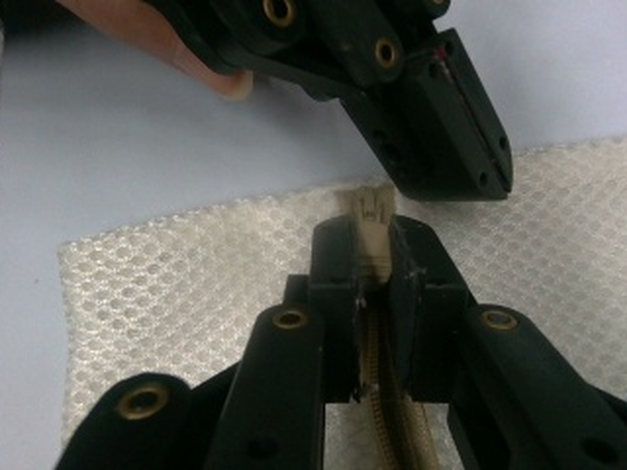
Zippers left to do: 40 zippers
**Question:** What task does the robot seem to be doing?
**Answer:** It seems to be handling a zipper on a piece of pale mesh fabric.

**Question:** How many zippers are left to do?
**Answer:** There are 40 zippers left to do.

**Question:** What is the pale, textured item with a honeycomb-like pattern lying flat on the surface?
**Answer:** It is a piece of mesh fabric.

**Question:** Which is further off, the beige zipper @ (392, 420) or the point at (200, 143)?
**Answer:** point at (200, 143)

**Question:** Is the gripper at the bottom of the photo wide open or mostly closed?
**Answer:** The gripper is mostly closed, with its jaws close together.

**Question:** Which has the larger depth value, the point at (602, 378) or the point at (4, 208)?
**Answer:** point at (4, 208)

